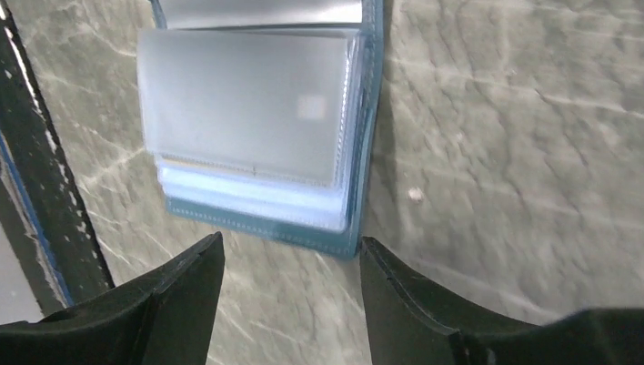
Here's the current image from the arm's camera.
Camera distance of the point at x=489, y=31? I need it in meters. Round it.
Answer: 0.13 m
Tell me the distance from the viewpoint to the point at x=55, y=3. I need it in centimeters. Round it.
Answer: 21 cm
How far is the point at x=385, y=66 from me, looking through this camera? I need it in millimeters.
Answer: 145 mm
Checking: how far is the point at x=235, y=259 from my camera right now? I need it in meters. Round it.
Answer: 0.21 m
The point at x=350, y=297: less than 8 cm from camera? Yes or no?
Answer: No
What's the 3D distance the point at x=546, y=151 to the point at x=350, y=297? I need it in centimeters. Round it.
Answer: 10 cm
